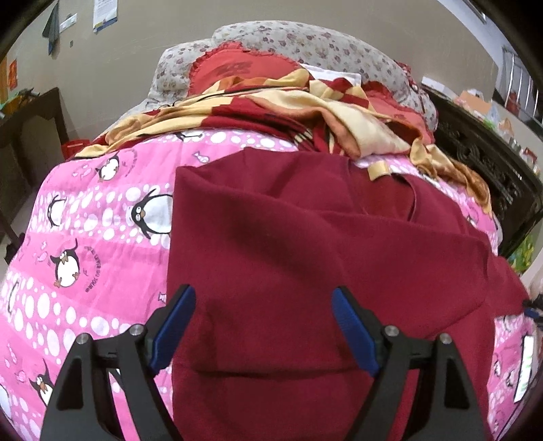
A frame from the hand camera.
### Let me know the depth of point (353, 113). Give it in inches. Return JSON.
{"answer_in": 9.5}

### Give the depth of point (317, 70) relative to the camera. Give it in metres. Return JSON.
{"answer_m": 0.560}

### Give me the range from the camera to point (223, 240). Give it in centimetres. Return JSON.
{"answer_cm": 14.6}

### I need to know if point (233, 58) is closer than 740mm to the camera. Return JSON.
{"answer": true}

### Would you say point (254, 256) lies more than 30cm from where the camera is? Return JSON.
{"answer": false}

